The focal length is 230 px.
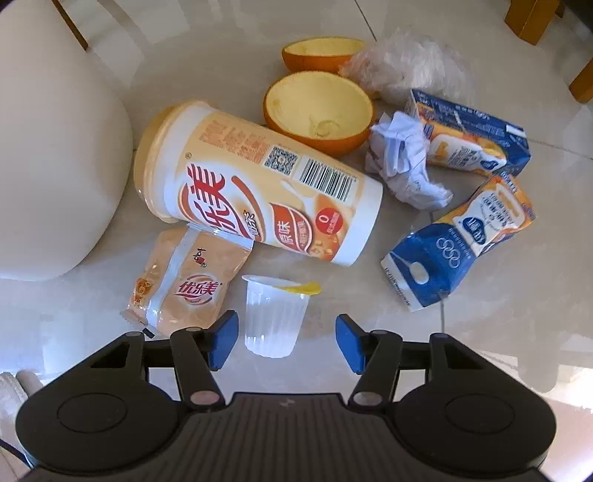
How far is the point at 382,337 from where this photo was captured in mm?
85

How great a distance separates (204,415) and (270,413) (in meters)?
0.018

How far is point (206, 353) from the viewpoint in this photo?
3.37 inches

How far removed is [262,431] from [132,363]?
0.054 metres

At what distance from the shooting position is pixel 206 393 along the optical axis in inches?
2.08

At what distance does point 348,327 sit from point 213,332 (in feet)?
0.211

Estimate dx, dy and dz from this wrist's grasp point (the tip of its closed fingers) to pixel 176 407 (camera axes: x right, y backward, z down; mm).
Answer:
(-35, 83, 10)

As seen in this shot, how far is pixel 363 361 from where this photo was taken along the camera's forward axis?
3.46 inches

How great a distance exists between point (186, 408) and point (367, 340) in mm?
76

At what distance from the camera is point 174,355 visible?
0.226 ft

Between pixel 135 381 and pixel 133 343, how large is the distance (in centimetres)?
2.7

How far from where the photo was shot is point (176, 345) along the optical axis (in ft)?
0.248

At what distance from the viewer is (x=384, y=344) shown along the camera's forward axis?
0.081m

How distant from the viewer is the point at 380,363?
6.9cm

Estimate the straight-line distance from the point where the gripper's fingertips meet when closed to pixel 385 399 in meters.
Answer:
0.083

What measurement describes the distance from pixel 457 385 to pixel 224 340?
0.102 metres

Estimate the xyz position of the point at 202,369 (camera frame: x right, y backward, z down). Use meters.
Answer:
(-0.031, -0.063, 0.042)

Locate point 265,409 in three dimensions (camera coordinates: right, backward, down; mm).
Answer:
(-8, -49, 44)

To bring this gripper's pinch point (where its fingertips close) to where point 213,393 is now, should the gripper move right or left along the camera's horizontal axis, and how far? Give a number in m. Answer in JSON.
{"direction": "left", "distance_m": 0.025}

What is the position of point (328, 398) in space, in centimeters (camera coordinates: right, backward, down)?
(0.9, -5.4, 4.4)

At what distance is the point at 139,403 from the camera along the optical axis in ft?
0.136
